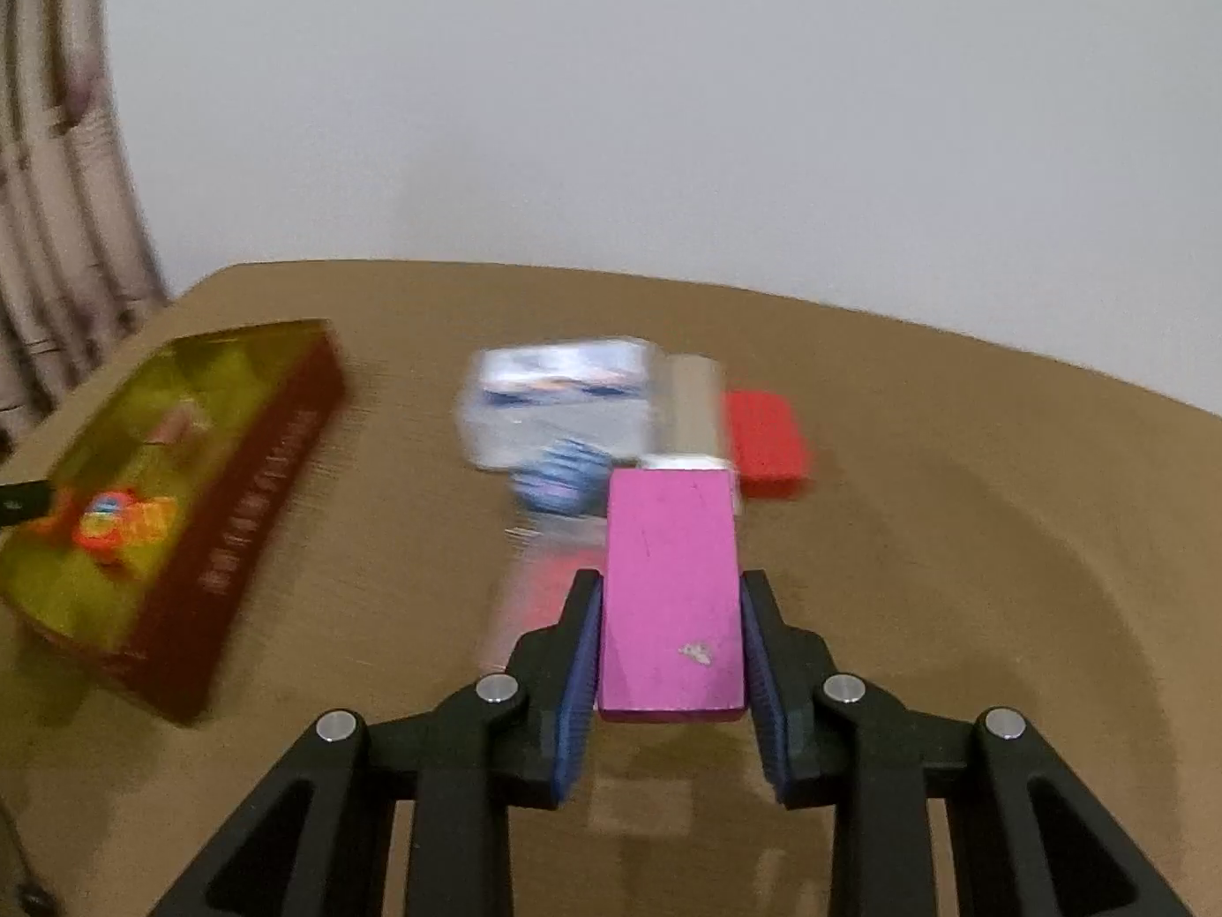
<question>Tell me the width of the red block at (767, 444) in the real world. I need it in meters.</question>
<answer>0.035 m</answer>
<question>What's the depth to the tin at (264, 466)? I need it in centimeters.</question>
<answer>20.8 cm</answer>
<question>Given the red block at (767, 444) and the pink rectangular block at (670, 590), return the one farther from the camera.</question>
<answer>The red block</answer>
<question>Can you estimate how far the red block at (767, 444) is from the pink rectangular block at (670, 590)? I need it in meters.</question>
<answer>0.148 m</answer>
